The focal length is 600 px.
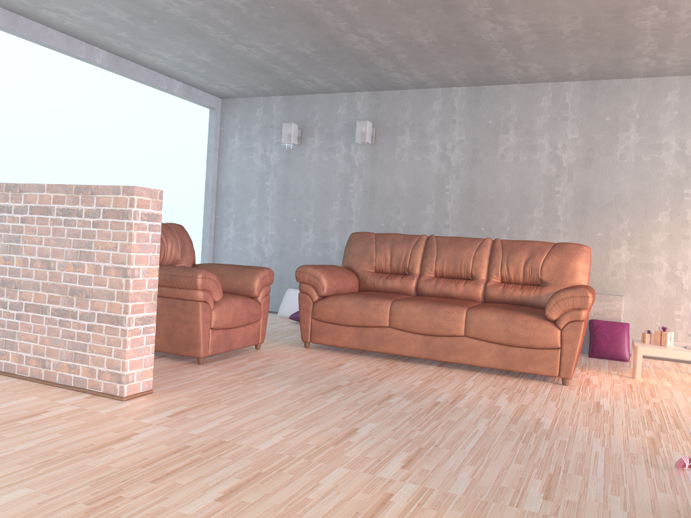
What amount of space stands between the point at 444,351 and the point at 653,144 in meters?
2.80

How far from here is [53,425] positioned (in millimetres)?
2510

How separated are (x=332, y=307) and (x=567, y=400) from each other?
181 centimetres

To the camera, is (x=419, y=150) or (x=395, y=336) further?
(x=419, y=150)

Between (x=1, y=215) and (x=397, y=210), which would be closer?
(x=1, y=215)

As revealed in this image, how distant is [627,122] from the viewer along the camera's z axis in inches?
210

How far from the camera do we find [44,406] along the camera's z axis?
2773mm

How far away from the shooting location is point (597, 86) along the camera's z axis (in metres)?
5.44

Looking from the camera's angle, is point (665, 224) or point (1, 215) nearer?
point (1, 215)

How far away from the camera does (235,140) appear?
7.04 metres

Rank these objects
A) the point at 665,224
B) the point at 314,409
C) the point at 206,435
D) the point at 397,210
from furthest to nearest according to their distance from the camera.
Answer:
the point at 397,210, the point at 665,224, the point at 314,409, the point at 206,435

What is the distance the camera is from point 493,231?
5815mm

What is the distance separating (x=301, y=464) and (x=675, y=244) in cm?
431

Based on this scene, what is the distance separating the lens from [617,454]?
8.51 feet

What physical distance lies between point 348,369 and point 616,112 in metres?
3.46

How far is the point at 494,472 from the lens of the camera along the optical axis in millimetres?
2294

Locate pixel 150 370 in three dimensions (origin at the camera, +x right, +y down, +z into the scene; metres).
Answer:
(-1.01, 0.58, 3.10)

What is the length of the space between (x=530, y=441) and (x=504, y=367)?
4.54 feet

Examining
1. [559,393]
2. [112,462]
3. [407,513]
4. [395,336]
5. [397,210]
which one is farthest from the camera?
[397,210]

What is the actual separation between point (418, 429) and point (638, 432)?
1121 millimetres

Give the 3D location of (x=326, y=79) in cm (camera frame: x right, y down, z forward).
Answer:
(-19, -180, 600)

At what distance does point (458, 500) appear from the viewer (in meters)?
2.01

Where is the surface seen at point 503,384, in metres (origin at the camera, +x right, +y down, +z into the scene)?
(1.02, 0.81, 3.86)
